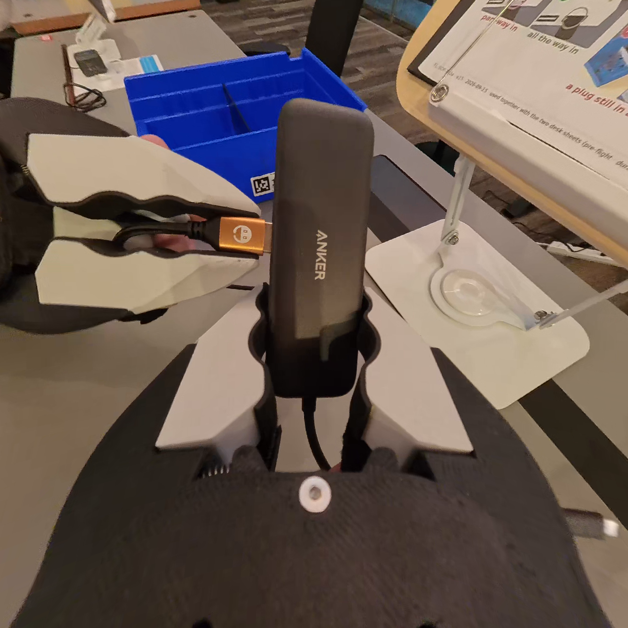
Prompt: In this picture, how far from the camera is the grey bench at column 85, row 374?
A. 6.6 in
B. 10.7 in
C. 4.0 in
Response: B

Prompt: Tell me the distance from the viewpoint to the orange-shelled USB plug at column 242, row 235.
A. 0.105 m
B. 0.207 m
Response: A

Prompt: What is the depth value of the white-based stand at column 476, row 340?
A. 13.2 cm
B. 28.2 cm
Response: B

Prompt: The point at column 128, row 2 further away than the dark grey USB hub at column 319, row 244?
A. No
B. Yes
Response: B

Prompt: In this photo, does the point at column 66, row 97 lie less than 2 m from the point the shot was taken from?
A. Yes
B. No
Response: A

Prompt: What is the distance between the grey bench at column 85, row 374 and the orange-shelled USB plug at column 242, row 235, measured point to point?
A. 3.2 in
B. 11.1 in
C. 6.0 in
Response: B

